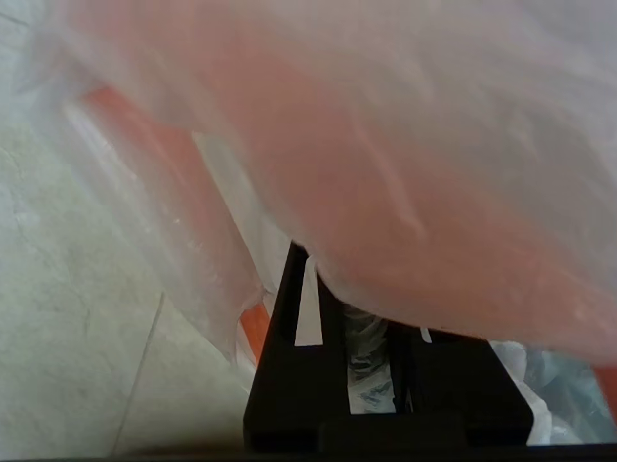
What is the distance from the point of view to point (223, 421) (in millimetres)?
514

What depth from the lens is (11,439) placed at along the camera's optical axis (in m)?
0.52

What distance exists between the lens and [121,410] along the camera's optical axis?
501 millimetres

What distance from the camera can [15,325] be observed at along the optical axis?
0.44m

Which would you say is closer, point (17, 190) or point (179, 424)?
point (17, 190)

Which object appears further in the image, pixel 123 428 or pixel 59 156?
pixel 123 428

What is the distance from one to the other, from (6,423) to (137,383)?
0.597ft

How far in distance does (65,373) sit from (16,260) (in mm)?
151

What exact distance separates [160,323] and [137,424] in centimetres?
17.1

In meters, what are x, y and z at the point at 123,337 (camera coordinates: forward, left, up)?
(0.447, 0.198, -0.114)

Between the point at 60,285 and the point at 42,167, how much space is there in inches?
4.91

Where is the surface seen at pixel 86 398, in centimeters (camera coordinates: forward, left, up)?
(49.0, 26.1, -19.8)

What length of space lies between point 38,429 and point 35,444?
31 millimetres

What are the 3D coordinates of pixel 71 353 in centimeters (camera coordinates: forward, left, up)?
(45.6, 25.9, -13.5)

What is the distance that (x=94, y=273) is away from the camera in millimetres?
406

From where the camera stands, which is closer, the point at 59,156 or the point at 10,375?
the point at 59,156

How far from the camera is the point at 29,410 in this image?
1.629 ft

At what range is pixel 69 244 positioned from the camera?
15.31 inches

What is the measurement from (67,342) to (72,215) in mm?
161

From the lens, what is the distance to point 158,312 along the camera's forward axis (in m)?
0.43

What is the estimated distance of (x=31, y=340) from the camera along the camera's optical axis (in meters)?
0.45
